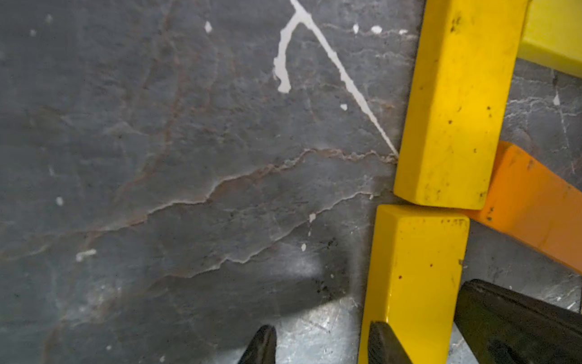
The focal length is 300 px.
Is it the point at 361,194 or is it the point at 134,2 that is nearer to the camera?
the point at 134,2

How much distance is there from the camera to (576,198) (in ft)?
0.357

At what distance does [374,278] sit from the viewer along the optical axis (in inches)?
4.04

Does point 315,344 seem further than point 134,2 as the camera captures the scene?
Yes

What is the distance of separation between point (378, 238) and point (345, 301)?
0.025m

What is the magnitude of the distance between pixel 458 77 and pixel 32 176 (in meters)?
0.116

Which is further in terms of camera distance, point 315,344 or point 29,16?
point 315,344

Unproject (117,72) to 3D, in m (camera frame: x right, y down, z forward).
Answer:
(-0.042, -0.026, 0.080)

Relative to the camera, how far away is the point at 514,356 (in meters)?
0.092

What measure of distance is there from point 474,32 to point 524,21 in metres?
0.022

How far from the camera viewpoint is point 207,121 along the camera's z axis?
0.087 m

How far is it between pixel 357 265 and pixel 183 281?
57 millimetres

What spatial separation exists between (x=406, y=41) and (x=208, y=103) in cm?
6.5

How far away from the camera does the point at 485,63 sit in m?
0.087

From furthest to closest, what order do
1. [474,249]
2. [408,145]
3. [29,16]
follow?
[474,249], [408,145], [29,16]

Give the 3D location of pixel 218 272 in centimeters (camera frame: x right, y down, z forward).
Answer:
(-2.1, 2.5, 9.5)

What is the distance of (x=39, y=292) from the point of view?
8.5cm

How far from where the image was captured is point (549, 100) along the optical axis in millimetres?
114

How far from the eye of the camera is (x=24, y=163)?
0.079m

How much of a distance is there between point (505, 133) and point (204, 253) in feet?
0.389

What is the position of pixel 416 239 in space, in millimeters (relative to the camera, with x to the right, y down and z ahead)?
(41, 17, 94)

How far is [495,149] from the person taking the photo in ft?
0.309

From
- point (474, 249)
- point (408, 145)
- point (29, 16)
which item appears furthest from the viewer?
point (474, 249)
